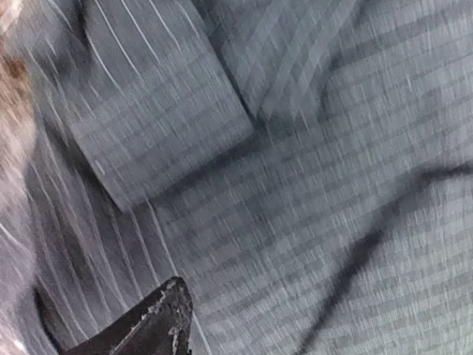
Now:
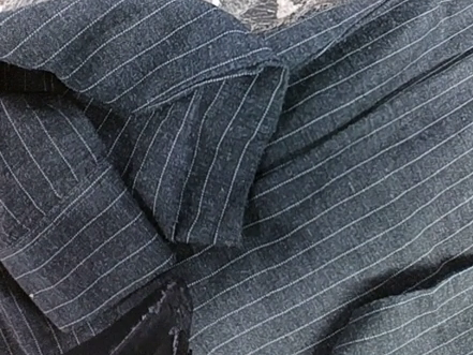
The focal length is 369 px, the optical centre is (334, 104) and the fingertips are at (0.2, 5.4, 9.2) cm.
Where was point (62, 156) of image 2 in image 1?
[168, 30]
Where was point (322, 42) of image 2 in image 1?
out of view
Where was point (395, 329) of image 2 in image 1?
[442, 216]
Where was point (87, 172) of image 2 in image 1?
[190, 47]
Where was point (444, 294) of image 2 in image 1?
out of view
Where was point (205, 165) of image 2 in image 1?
[292, 53]
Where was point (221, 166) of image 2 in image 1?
[305, 56]
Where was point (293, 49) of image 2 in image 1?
out of view
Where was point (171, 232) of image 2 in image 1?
[256, 106]
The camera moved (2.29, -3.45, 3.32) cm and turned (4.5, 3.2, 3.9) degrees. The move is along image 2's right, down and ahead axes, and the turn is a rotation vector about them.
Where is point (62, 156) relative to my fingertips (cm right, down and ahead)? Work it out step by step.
Same point in image 1: (168, 30)
Lens distortion: too large to triangulate
Depth by eye ~ 11.9 cm
Right of the camera ~ -10.9 cm
Down from the camera ~ 2.1 cm
Offset = (right, down, depth) - fingertips = (-10.9, 2.1, 11.9) - (0.2, 5.4, 9.2) = (-11.1, -3.3, 2.7) cm
Would closing now pinch that exact spot? no
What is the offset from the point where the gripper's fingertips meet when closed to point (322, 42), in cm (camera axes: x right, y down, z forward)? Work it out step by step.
Same point in image 1: out of view, so can't triangulate
Depth by eye ~ 17.2 cm
Right of the camera = (x - centre x) * depth / focal length = (322 - 334) * 17.2 / 369 = -0.6 cm
Down from the camera = (y - centre y) * depth / focal length = (42 - 104) * 17.2 / 369 = -2.9 cm
Offset = (right, down, depth) - fingertips = (-0.6, -2.9, 17.2) - (0.2, 5.4, 9.2) = (-0.8, -8.3, 8.0) cm
Would closing now pinch that exact spot? no
